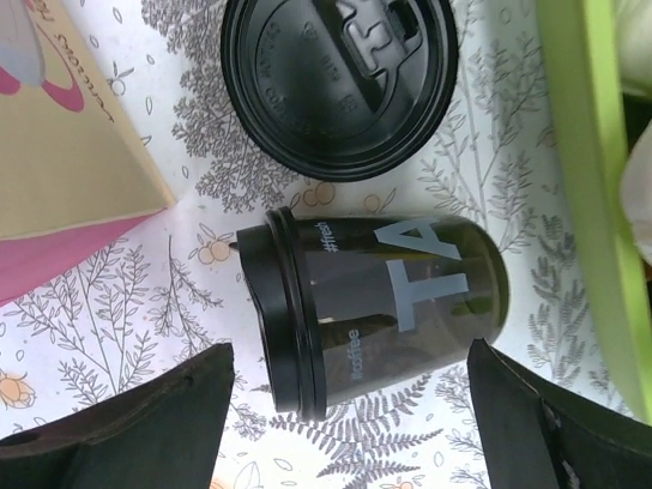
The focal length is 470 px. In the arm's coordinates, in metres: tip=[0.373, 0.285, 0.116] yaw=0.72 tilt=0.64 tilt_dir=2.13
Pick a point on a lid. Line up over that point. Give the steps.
Lid: at (339, 84)
Spot straight below the gripper: (347, 340)
Gap right in the picture ≈ 0.003 m
Gap up in the picture ≈ 0.092 m
Picture right, in the arm's axes = (cos(yaw), sin(yaw)) = (cos(0.72), sin(0.72)) = (0.752, 0.659)
Picture up, in the arm's axes = (-sin(yaw), cos(yaw)) = (-0.659, 0.752)
Move = gap right × picture right + gap up × picture up = 0.003 × (0.752, 0.659) + 0.092 × (-0.659, 0.752) = (-0.058, 0.071) m
Target = tip + move = (0.373, 0.285) + (-0.058, 0.071) = (0.315, 0.356) m
Distance to move = √((-0.058)² + 0.071²) = 0.092 m
Lined up before moving (within 0.02 m)? 0.092 ≥ 0.02, so no
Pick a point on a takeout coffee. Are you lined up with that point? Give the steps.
Takeout coffee: at (369, 302)
Spot straight below the gripper: (347, 340)
Gap right in the picture ≈ 0.008 m
Gap up in the picture ≈ 0.011 m
Picture right, in the arm's axes = (cos(yaw), sin(yaw)) = (cos(0.72), sin(0.72)) = (0.752, 0.659)
Picture up, in the arm's axes = (-sin(yaw), cos(yaw)) = (-0.659, 0.752)
Move = gap right × picture right + gap up × picture up = 0.008 × (0.752, 0.659) + 0.011 × (-0.659, 0.752) = (-0.001, 0.014) m
Target = tip + move = (0.373, 0.285) + (-0.001, 0.014) = (0.372, 0.299) m
Distance to move = √((-0.001)² + 0.014²) = 0.014 m
Lined up (within 0.02 m)? 0.014 < 0.02, so yes
